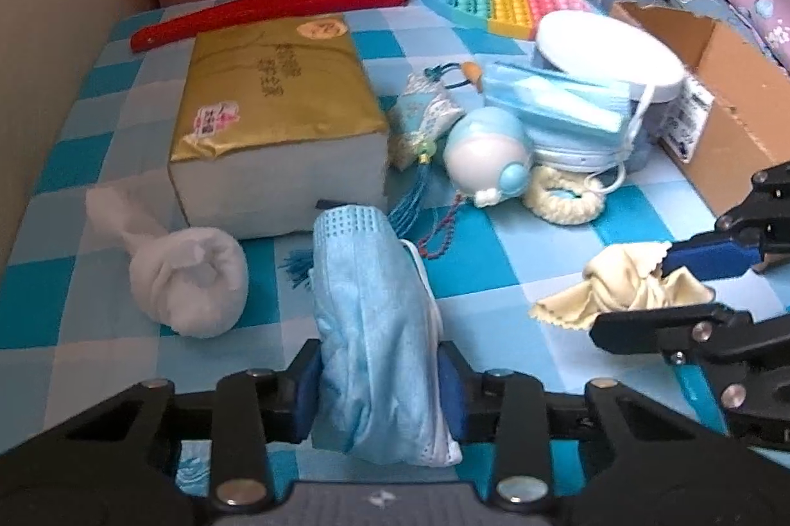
Quick check: is the blue ball toy too wide for fingers that open to 0.077 m?
no
In the picture, would the gold tissue pack be moved right or left to get to the blue ball toy?
right
In image coordinates, must the rolled white sock move up or down to reach the open cardboard box @ [753, 109]?
up
In the image, to move the rolled white sock to the blue ball toy, is the direction down or up?
up
To bring the tasselled sachet to the gold tissue pack, should the robot move it toward the left or the right side of the image?
left
Which direction, right or left, would a robot push the rolled white sock to get it to the blue ball toy?
right
Which horizontal direction must the red folded fan itself travel to be centred in the picture?
right
With the red folded fan as reference, answer right or left: where is the white-lidded jar in the image?
right
